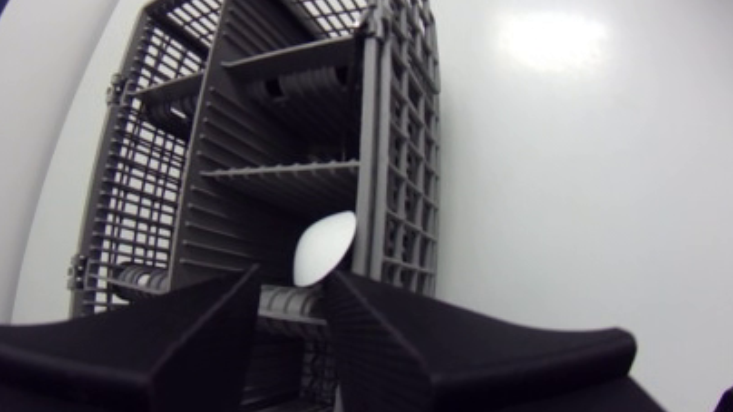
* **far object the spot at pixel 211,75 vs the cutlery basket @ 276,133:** The cutlery basket @ 276,133.
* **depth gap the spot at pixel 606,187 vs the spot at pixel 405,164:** 52 millimeters.
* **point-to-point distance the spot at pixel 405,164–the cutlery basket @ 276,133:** 81 millimeters.
